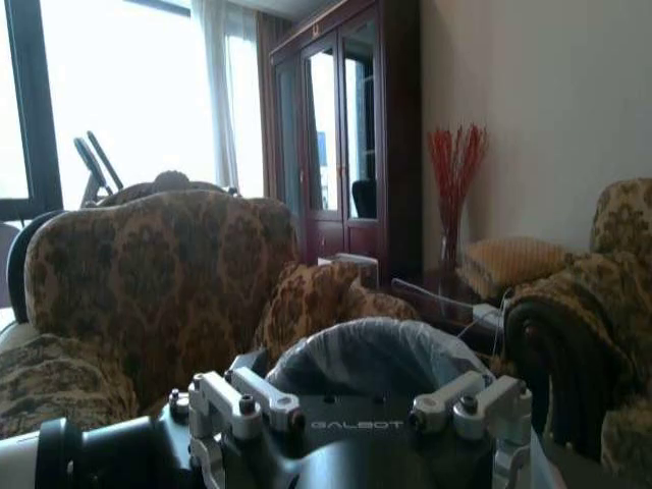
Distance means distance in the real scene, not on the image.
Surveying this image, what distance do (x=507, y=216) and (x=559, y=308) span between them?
1076mm

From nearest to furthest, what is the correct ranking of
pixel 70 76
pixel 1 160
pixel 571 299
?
pixel 571 299, pixel 1 160, pixel 70 76

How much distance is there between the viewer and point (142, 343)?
1.15 meters

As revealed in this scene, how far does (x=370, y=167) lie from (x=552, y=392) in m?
1.65

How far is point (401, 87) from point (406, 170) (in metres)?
0.45

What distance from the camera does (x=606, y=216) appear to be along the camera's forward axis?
148.7 centimetres

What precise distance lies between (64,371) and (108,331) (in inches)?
12.01

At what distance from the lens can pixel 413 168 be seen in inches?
98.45

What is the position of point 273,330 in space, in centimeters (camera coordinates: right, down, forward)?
(-21.8, 23.0, 129.1)

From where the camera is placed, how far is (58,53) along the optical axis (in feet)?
8.86

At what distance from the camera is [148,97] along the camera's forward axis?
3120 mm

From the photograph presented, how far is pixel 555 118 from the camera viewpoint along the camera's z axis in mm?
1872

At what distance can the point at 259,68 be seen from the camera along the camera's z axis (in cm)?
362.5

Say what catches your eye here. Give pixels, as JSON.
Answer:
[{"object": "trash bin", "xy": [367, 356]}]

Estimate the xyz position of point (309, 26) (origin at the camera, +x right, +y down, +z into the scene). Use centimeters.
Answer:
(-18.0, -147.9, 289.9)

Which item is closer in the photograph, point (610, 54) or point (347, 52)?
point (610, 54)

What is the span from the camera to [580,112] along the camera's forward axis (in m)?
1.78
